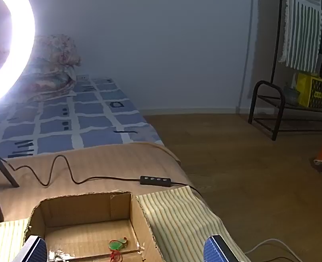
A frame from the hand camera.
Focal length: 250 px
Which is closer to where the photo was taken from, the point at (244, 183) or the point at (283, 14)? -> The point at (244, 183)
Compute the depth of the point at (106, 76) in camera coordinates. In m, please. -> 1.69 meters
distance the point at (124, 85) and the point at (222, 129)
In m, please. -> 0.78 meters
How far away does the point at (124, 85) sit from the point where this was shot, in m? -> 1.76 meters
